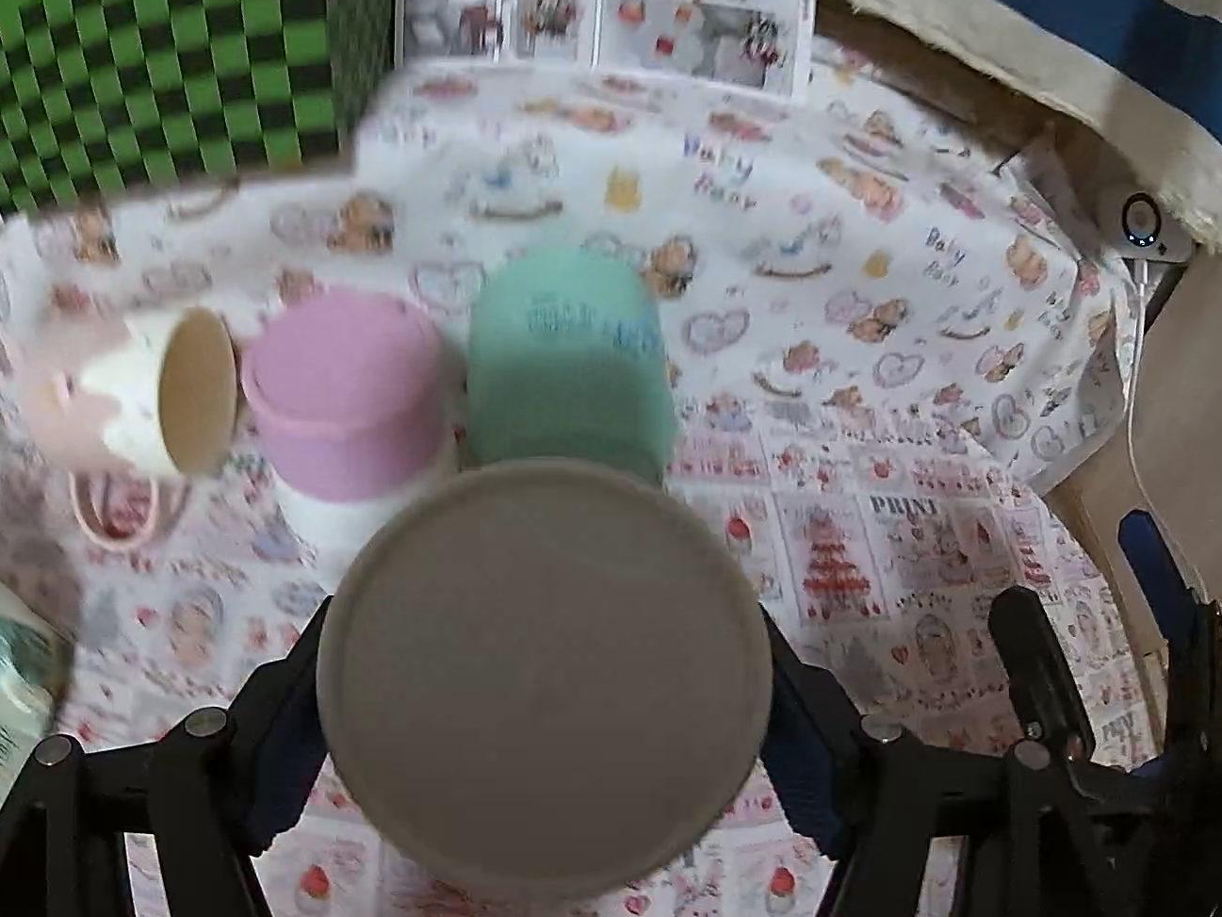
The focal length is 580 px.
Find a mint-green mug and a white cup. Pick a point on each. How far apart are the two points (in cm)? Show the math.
Mint-green mug: pixel (571, 363), depth ≈ 20.6 cm
White cup: pixel (545, 679), depth ≈ 8.8 cm
Gap across the image ≈ 6.9 cm
Depth gap = 20.6 − 8.8 = 11.8 cm
Distance = √(gap across the image² + depth gap²) = √(6.9² + 11.8²) = 13.7 cm
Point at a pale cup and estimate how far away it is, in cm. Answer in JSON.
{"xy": [156, 401], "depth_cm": 19.8}
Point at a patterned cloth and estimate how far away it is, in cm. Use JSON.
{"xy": [872, 580], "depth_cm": 25.5}
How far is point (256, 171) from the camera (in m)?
0.189
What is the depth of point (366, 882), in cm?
15.9
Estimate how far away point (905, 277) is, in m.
0.240
